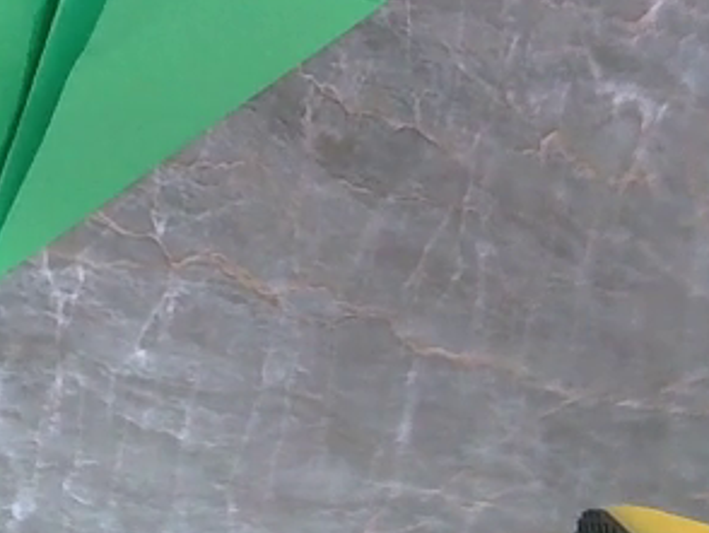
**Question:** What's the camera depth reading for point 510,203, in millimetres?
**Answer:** 280

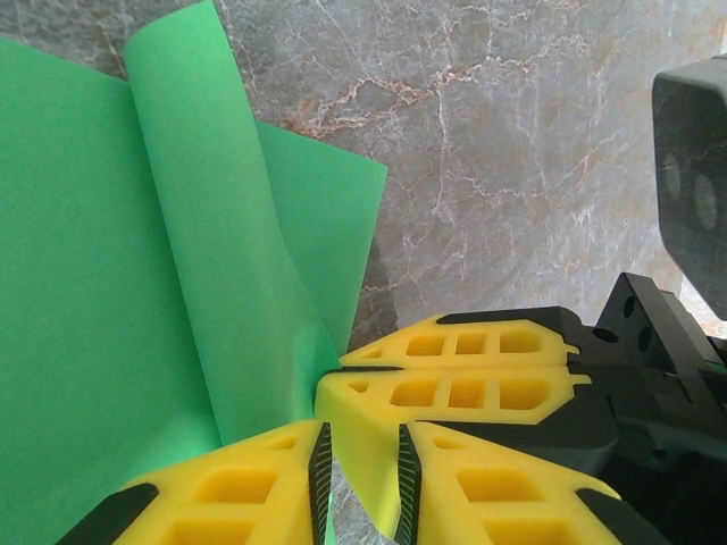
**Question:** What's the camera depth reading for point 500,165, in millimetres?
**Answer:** 179

